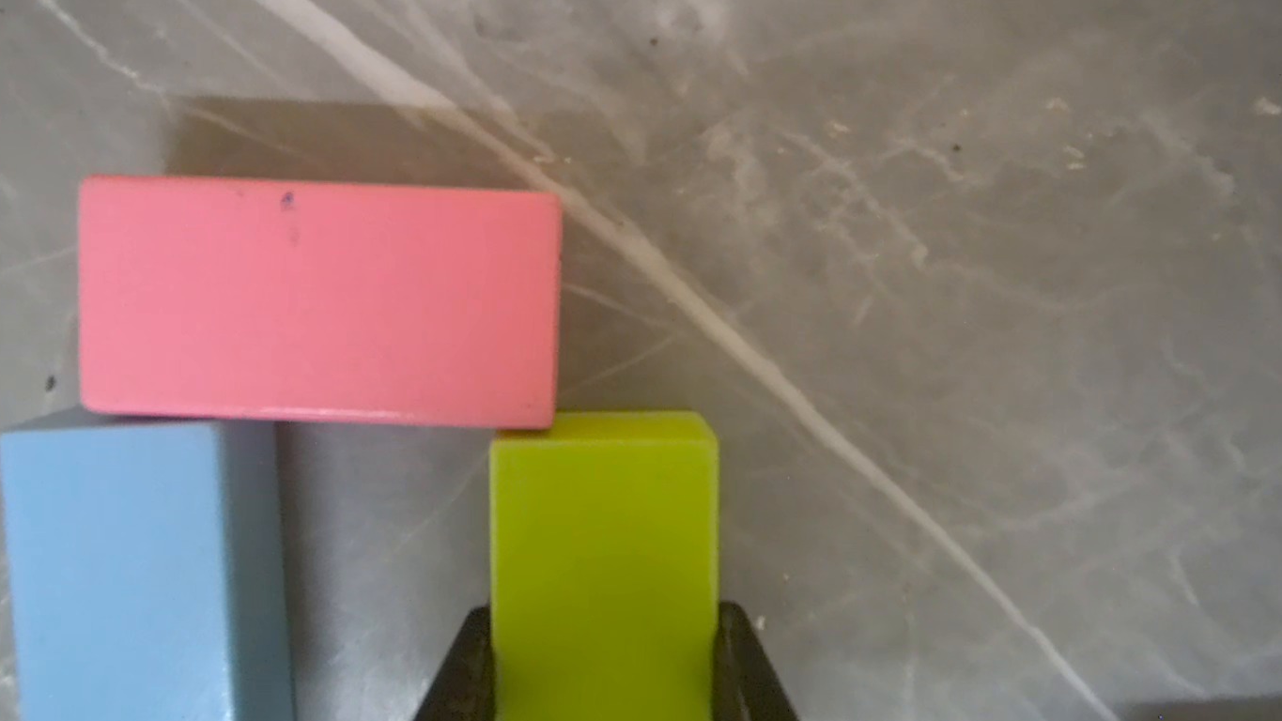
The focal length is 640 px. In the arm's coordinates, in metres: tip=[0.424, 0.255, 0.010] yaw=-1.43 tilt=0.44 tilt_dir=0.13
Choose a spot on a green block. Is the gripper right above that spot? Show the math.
Green block: at (601, 522)
Spot straight below the gripper: (594, 642)
Gap right in the image ≈ 0.000 m
Gap up in the image ≈ 0.023 m
Image right, in the arm's axes = (cos(yaw), sin(yaw)) = (cos(-1.43), sin(-1.43)) = (0.140, -0.990)
Image up, in the arm's axes = (-sin(yaw), cos(yaw)) = (0.990, 0.140)
Move = gap right × image right + gap up × image up = 0.000 × (0.140, -0.990) + 0.023 × (0.990, 0.140) = (0.023, 0.003) m
Goal = tip + move = (0.424, 0.255) + (0.023, 0.003) = (0.447, 0.258) m
Distance to move = √(0.023² + 0.003²) = 0.023 m
Lined up (within 0.02 m)? 0.023 ≥ 0.02, so no
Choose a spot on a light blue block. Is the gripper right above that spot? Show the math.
Light blue block: at (138, 621)
Spot straight below the gripper: (594, 642)
Gap right in the image ≈ -0.060 m
Gap up in the image ≈ 0.010 m
Image right, in the arm's axes = (cos(yaw), sin(yaw)) = (cos(-1.43), sin(-1.43)) = (0.140, -0.990)
Image up, in the arm's axes = (-sin(yaw), cos(yaw)) = (0.990, 0.140)
Move = gap right × image right + gap up × image up = -0.060 × (0.140, -0.990) + 0.010 × (0.990, 0.140) = (0.001, 0.061) m
Goal = tip + move = (0.424, 0.255) + (0.001, 0.061) = (0.425, 0.316) m
Distance to move = √(0.001² + 0.061²) = 0.061 m
Lined up (within 0.02 m)? 0.061 ≥ 0.02, so no
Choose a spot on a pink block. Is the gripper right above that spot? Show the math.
Pink block: at (318, 299)
Spot straight below the gripper: (594, 642)
Gap right in the image ≈ -0.035 m
Gap up in the image ≈ 0.049 m
Image right, in the arm's axes = (cos(yaw), sin(yaw)) = (cos(-1.43), sin(-1.43)) = (0.140, -0.990)
Image up, in the arm's axes = (-sin(yaw), cos(yaw)) = (0.990, 0.140)
Move = gap right × image right + gap up × image up = -0.035 × (0.140, -0.990) + 0.049 × (0.990, 0.140) = (0.044, 0.042) m
Goal = tip + move = (0.424, 0.255) + (0.044, 0.042) = (0.468, 0.297) m
Distance to move = √(0.044² + 0.042²) = 0.061 m
Lined up (within 0.02 m)? 0.061 ≥ 0.02, so no
